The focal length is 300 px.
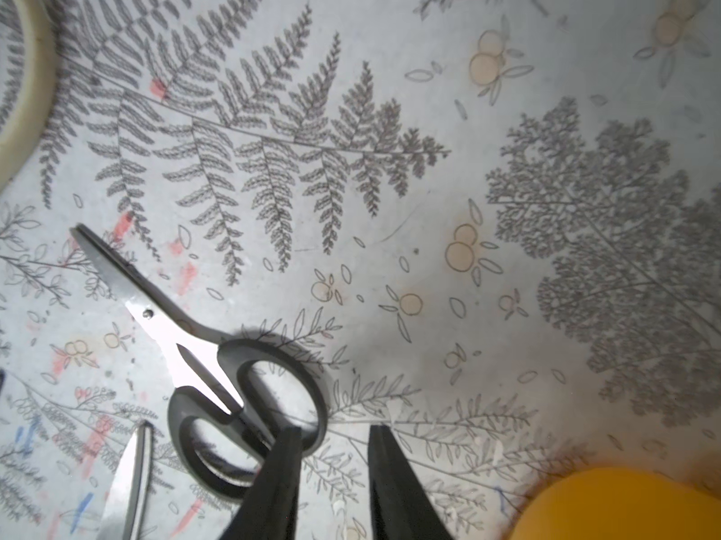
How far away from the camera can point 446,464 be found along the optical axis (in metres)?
0.13

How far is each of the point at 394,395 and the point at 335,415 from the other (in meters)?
0.02

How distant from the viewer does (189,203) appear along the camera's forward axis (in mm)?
104

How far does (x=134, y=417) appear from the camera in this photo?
0.371 feet

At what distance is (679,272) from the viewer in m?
0.12

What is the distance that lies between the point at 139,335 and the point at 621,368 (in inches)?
7.29

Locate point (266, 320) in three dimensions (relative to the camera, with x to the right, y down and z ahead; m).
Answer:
(-0.036, 0.018, 0.112)

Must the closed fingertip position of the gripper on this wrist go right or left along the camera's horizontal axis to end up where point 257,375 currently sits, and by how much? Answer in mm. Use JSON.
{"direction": "left", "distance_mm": 32}

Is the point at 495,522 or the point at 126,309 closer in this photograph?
the point at 126,309

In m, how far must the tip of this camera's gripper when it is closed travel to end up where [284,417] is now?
0.03

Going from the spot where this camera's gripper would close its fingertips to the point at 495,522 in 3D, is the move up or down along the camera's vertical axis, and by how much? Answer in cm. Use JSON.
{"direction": "down", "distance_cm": 4.7}

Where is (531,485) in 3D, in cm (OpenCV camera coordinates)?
(6.8, 8.1, 13.0)

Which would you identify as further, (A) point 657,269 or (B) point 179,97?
(A) point 657,269

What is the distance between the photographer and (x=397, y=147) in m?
0.11

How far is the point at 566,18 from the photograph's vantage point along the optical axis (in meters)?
0.11

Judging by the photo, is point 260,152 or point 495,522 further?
point 495,522

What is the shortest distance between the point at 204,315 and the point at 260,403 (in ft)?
0.13

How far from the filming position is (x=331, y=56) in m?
0.10

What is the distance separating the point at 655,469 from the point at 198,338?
0.19 meters

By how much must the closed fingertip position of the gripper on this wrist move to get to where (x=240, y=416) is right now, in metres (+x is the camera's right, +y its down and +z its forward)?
(-0.039, 0.003, 0.021)

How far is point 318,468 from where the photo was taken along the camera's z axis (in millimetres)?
122

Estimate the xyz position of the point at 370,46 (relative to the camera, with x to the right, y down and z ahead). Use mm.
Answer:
(3, -70, 102)

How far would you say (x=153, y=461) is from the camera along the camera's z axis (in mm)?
116

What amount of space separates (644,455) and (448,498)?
3.12 inches
